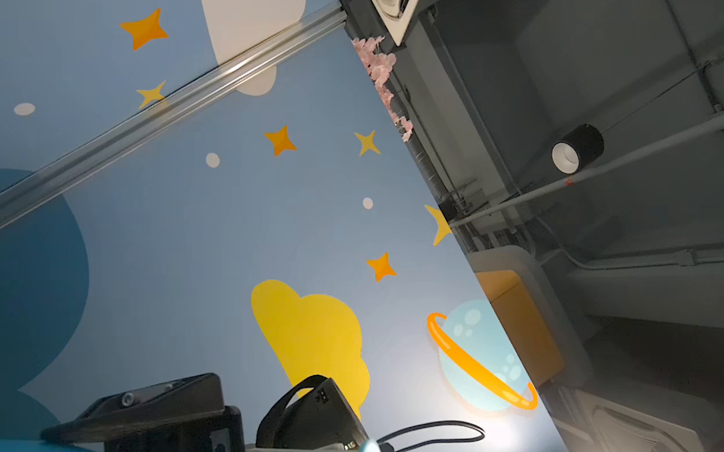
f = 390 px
| farther item, the spot at pixel column 274, row 0 vs the spot at pixel column 501, row 447 | the spot at pixel column 501, row 447 |
| the spot at pixel column 24, row 258 distance from lens | 67.3 cm |
| camera range to the spot at pixel column 311, row 196 | 78.1 cm |
